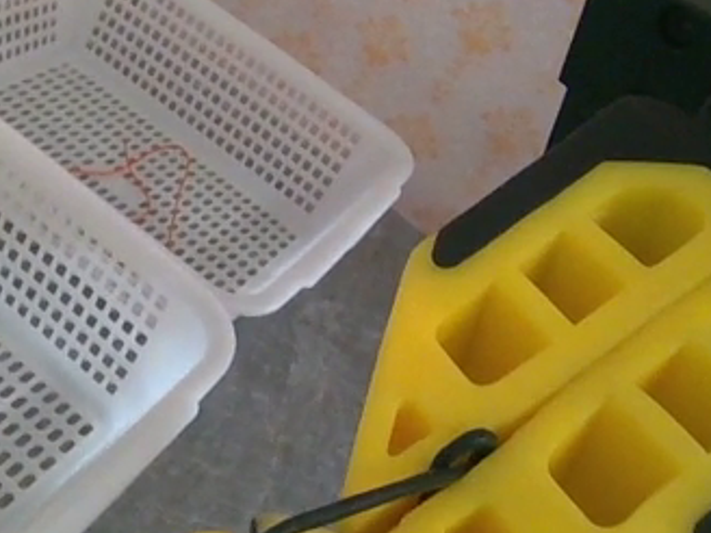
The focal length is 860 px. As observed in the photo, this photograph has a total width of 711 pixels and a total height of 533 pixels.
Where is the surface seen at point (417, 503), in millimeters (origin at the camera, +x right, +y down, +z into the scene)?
(7, 26, 97)

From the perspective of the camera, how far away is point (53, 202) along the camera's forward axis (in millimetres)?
459

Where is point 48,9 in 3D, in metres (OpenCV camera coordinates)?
(-0.253, -0.213, 0.674)

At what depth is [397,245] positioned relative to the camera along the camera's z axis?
2.465ft

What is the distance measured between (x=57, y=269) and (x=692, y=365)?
428mm

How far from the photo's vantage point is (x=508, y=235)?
0.11 m

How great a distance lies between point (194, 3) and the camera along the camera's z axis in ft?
2.21

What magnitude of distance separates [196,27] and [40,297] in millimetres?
293

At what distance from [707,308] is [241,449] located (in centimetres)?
45.8

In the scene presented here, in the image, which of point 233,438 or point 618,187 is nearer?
point 618,187

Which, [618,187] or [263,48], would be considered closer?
[618,187]

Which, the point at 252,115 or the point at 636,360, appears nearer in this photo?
the point at 636,360

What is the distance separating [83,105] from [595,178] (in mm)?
631

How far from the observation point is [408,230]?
0.78 m

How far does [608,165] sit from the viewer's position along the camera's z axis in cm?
11.2

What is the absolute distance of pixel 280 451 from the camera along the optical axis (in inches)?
21.40

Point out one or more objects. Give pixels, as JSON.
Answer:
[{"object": "thin orange wire", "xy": [176, 211]}]

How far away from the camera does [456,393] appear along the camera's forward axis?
0.330ft
